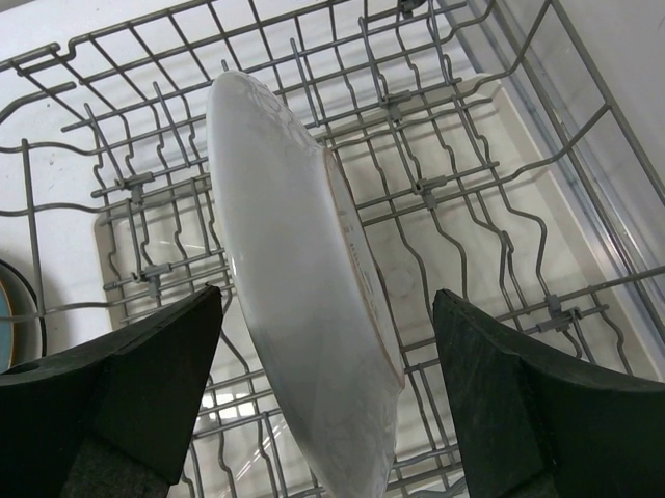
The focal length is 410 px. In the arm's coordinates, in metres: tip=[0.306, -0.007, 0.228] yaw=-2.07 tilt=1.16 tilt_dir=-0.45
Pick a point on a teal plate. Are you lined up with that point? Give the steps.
Teal plate: at (5, 310)
Spot straight below the gripper: (325, 298)
Error right in the picture: about -0.305 m
Error up in the picture: about 0.019 m, after correcting for the viewing angle (in raw pixels, the point is below the landing spot)
Picture right, in the arm's axes = (cos(yaw), sin(yaw)) = (cos(-2.07), sin(-2.07)) = (-0.479, -0.878)
Picture up, in the arm's axes = (-sin(yaw), cos(yaw)) = (0.878, -0.479)
Move = error right * picture right + error up * picture up = -0.305 * (-0.479, -0.878) + 0.019 * (0.878, -0.479) = (0.163, 0.259) m
New position = tip + move = (0.306, -0.007) + (0.163, 0.259) = (0.469, 0.252) m
Distance to move = sqrt(0.163^2 + 0.259^2) = 0.306 m
Lined up (within 0.02 m)? 0.306 >= 0.02, so no
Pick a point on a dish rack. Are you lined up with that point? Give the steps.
Dish rack: at (472, 121)
Spot straight below the gripper: (325, 298)
Error right in the picture: about 0.096 m
Error up in the picture: about 0.174 m
Picture right, in the arm's axes = (cos(yaw), sin(yaw)) = (cos(-2.07), sin(-2.07)) = (-0.479, -0.878)
Picture up, in the arm's axes = (-sin(yaw), cos(yaw)) = (0.878, -0.479)
Move = error right * picture right + error up * picture up = 0.096 * (-0.479, -0.878) + 0.174 * (0.878, -0.479) = (0.107, -0.168) m
New position = tip + move = (0.306, -0.007) + (0.107, -0.168) = (0.413, -0.175) m
Distance to move = sqrt(0.107^2 + (-0.168)^2) = 0.199 m
Lined up (within 0.02 m)? 0.199 >= 0.02, so no
